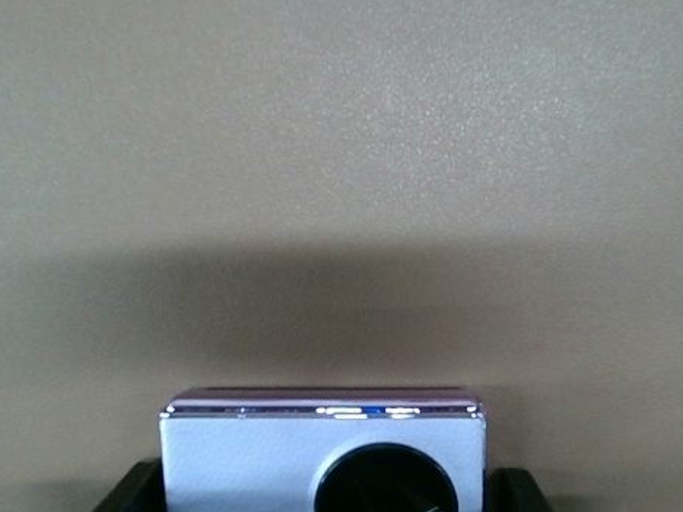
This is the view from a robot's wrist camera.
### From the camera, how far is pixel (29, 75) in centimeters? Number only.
13.7

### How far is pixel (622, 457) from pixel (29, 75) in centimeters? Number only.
17.0

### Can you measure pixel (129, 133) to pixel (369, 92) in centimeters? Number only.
5.8

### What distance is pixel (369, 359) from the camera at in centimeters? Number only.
13.8

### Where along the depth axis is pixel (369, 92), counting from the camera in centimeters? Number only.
13.1

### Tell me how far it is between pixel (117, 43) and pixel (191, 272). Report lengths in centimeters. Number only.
5.6

